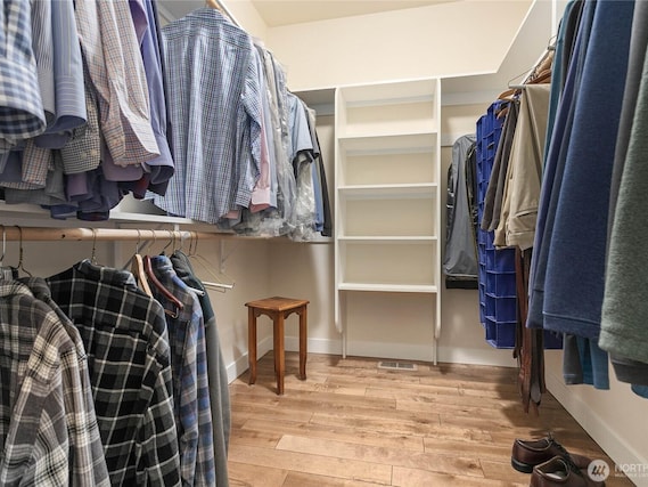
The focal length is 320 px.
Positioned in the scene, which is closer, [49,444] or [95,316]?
[49,444]

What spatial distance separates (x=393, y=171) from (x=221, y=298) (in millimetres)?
1504

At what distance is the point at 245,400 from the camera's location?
1.78 metres

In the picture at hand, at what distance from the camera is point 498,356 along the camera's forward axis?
223 centimetres

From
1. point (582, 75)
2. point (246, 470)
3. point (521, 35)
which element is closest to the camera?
point (582, 75)

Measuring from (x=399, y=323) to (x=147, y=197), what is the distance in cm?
190

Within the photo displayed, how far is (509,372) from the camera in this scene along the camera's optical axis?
2.12 m

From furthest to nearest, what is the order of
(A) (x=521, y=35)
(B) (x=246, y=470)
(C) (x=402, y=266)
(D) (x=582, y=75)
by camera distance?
1. (C) (x=402, y=266)
2. (A) (x=521, y=35)
3. (B) (x=246, y=470)
4. (D) (x=582, y=75)

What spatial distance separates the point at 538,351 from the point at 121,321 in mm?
1544

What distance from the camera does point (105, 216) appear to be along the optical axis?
0.83 m

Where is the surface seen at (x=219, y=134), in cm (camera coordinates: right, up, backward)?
(-42, 44, -128)

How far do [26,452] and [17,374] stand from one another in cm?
13

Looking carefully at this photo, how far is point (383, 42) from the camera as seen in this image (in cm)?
238

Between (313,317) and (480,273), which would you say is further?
(313,317)

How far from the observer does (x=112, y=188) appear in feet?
2.38

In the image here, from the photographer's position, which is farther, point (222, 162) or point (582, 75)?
point (222, 162)

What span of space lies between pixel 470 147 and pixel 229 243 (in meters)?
1.66

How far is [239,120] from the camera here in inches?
50.2

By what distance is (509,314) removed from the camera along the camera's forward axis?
4.93 feet

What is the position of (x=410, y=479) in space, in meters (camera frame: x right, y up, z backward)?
(0.33, -0.88, -1.19)

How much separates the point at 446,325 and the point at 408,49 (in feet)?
6.75

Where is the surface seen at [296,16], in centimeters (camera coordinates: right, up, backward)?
(-21, 176, -247)

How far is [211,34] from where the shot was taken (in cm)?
127
